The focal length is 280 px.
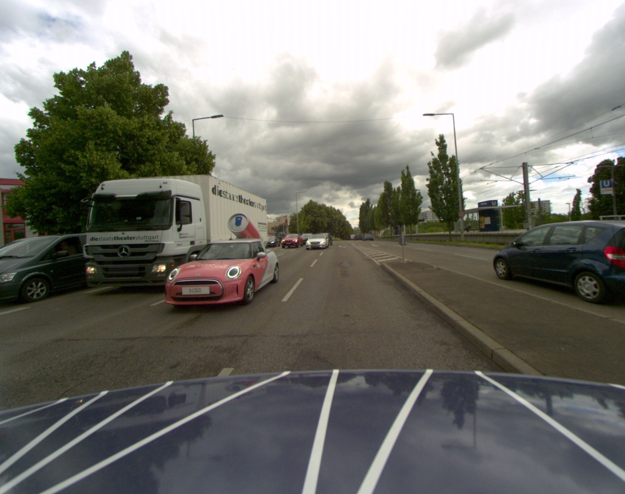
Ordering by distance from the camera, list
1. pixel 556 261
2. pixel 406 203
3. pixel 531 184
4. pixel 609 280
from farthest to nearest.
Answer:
1. pixel 406 203
2. pixel 531 184
3. pixel 556 261
4. pixel 609 280

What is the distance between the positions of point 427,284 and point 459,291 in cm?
100

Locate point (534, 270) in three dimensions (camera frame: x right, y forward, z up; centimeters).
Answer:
(534, 622, -57)

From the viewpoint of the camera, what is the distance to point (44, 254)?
8.46 meters

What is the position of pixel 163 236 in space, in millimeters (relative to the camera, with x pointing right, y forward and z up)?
(-3970, 7866, 298)

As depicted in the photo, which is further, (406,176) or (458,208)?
(406,176)

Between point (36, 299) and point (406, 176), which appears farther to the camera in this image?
point (406, 176)

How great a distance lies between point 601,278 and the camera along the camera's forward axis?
4.53 m

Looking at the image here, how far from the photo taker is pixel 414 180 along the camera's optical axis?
3577 centimetres

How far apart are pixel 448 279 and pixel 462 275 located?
179cm

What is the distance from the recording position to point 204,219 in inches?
391

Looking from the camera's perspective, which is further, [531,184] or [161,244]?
[531,184]

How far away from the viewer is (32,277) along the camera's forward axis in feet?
26.6

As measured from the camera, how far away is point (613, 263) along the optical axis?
14.3 ft

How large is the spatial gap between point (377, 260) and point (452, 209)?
14245 millimetres

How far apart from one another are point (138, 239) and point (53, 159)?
10.8 m

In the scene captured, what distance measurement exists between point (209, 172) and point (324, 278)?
43.6 feet

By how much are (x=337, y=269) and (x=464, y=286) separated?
5645 mm

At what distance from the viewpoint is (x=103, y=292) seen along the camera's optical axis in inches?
318

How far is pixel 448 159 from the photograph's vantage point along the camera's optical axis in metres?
25.0

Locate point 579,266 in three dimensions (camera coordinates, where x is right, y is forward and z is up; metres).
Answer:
(5.17, 4.93, -0.38)

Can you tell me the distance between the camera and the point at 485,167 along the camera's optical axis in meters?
23.7

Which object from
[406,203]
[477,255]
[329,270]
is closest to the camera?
[329,270]
